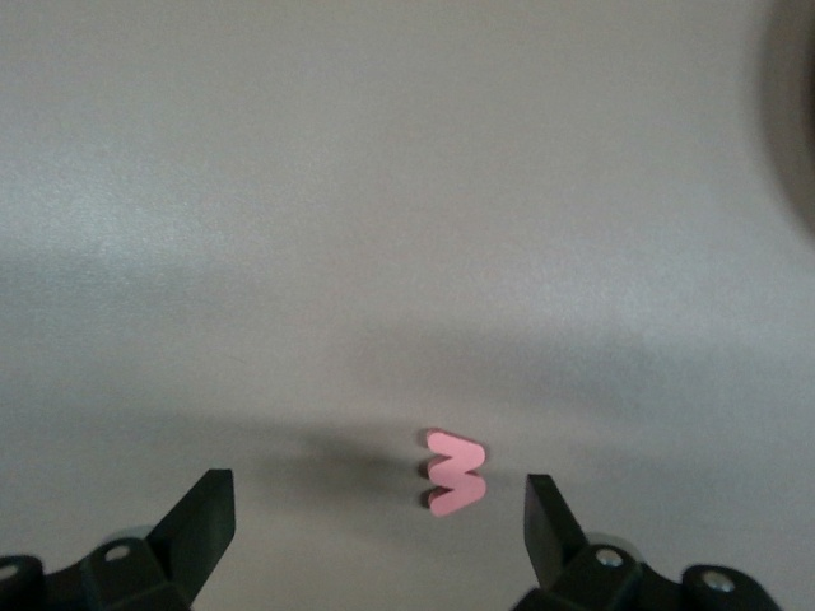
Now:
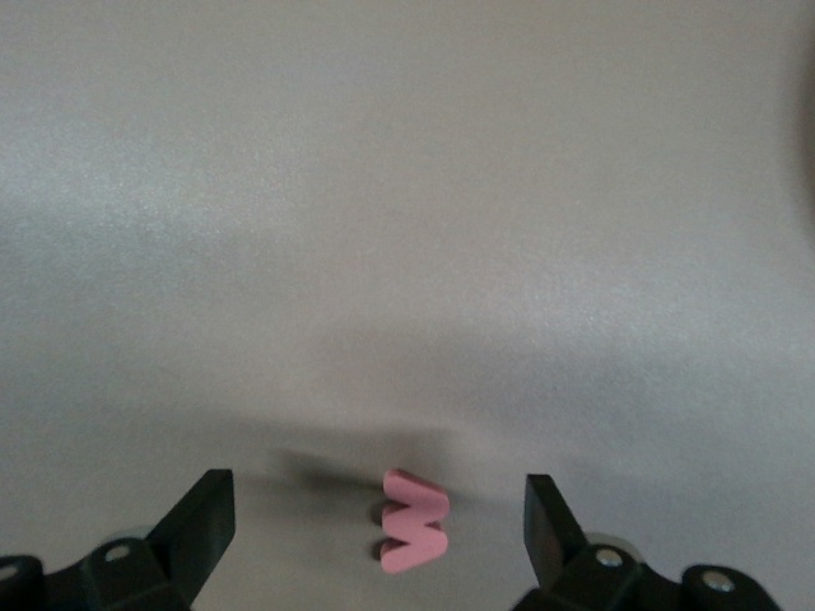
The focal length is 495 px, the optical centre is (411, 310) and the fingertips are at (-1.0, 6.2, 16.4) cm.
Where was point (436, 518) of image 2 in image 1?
[475, 467]
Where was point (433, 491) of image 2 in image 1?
[470, 444]
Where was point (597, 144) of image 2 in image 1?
[586, 135]
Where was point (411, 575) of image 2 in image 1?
[458, 516]
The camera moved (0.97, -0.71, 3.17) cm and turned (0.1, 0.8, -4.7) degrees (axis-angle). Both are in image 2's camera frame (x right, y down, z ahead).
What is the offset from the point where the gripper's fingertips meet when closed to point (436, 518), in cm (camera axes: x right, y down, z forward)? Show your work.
In image 1: (475, 467)
Lens distortion: small
Without the rotation = (475, 467) rotated by (-0.1, -0.8, 4.7) degrees = (455, 472)
Parallax in y = 472 − 518 = -46 px
Pixels from centre = 472 − 310 = 162 px
Depth = (focal length × move down − pixels from centre × move ahead) ÷ parallax = (495 × (-0.71) − 162 × 3.17) ÷ (-46) = (-351.45 − 513.54) ÷ (-46) = -864.99 ÷ (-46) = 18.8 cm
Right of the camera = (x − centre x) × depth ÷ focal length = (436 − 411) × 18.8 ÷ 495 = 0.9 cm
Down from the camera = (y − centre y) × depth ÷ focal length = (518 − 310) × 18.8 ÷ 495 = 7.9 cm
From the fingertips = (right, down, depth) − fingertips = (0.9, 7.9, 18.8) − (-1.0, 6.2, 16.4) = (1.9, 1.7, 2.4) cm
Is that point where the fingertips would close? no
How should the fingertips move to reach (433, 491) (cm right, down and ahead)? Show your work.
In image 1: (470, 444)
Lens distortion: small
Without the rotation = (470, 444) rotated by (-0.1, -0.8, 4.7) degrees = (452, 449)
Parallax in y = 449 − 491 = -42 px
Pixels from centre = 449 − 310 = 139 px
Depth = (focal length × move down − pixels from centre × move ahead) ÷ parallax = (495 × (-0.71) − 139 × 3.17) ÷ (-42) = (-351.45 − 440.63) ÷ (-42) = -792.08 ÷ (-42) = 18.9 cm
Right of the camera = (x − centre x) × depth ÷ focal length = (433 − 411) × 18.9 ÷ 495 = 0.8 cm
Down from the camera = (y − centre y) × depth ÷ focal length = (491 − 310) × 18.9 ÷ 495 = 6.9 cm
From the fingertips = (right, down, depth) − fingertips = (0.8, 6.9, 18.9) − (-1.0, 6.2, 16.4) = (1.8, 0.7, 2.5) cm
Is that point where the fingertips would close? no
